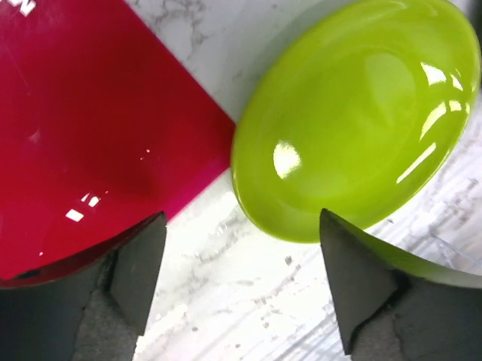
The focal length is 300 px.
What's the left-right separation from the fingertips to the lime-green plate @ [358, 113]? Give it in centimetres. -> right: 6.9 cm
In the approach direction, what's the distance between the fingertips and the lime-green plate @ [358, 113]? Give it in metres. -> 0.062 m
